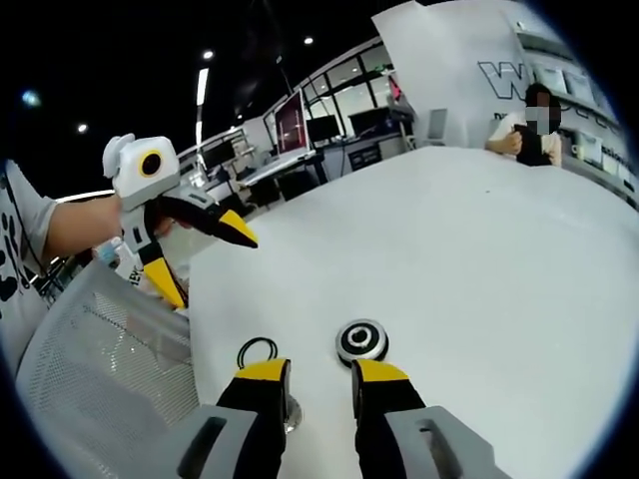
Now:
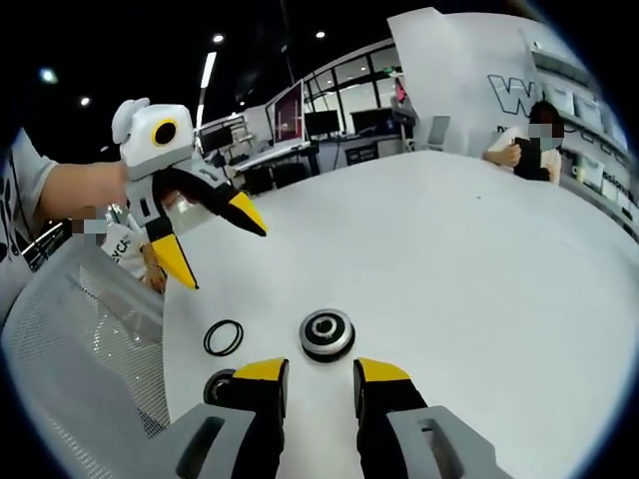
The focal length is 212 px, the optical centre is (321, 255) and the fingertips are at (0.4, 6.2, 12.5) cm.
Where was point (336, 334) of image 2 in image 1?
[372, 344]
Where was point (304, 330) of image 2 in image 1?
[340, 341]
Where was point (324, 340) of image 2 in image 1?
[360, 350]
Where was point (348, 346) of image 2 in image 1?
[382, 354]
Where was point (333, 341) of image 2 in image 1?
[369, 350]
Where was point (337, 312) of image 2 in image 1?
[371, 322]
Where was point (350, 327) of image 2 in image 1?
[384, 336]
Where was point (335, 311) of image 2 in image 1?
[369, 321]
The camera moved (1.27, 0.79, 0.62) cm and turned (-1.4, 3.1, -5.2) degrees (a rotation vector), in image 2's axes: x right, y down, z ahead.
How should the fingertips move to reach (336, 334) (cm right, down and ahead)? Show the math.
In image 1: (372, 344)
Lens distortion: too large to triangulate
Depth ≈ 14.7 cm
Right of the camera ≈ 1.1 cm
Down from the camera ≈ 5.8 cm
Offset = (right, down, depth) - fingertips = (1.1, 5.8, 14.7) - (0.4, 6.2, 12.5) = (0.7, -0.4, 2.2) cm
Is that point where the fingertips would close? no
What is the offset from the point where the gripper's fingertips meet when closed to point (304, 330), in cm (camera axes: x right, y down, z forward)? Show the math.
In image 1: (340, 341)
Lens distortion: too large to triangulate
Depth ≈ 15.8 cm
Right of the camera ≈ -1.4 cm
Down from the camera ≈ 5.9 cm
Offset = (right, down, depth) - fingertips = (-1.4, 5.9, 15.8) - (0.4, 6.2, 12.5) = (-1.8, -0.3, 3.3) cm
Is that point where the fingertips would close? no
